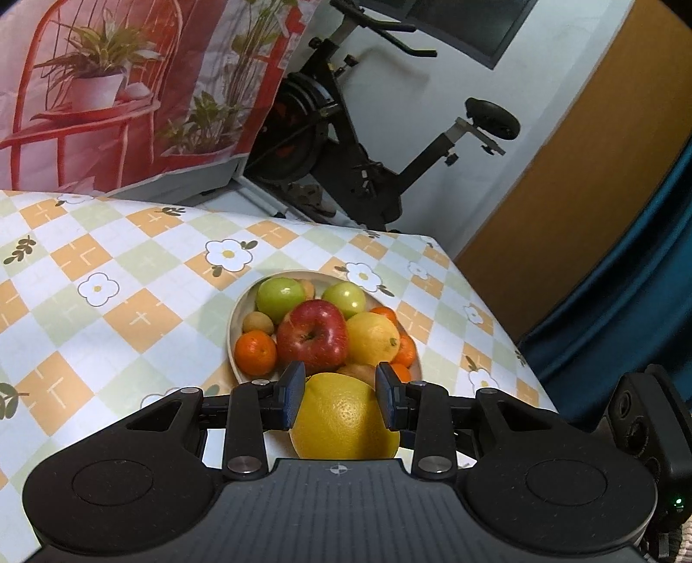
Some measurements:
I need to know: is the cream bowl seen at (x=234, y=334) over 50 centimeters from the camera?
No

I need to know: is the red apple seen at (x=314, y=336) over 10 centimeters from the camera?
Yes

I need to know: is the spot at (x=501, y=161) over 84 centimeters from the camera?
Yes

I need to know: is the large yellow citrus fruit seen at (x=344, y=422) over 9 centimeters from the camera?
Yes

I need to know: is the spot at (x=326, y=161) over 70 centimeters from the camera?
Yes

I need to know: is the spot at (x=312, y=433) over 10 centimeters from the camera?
Yes

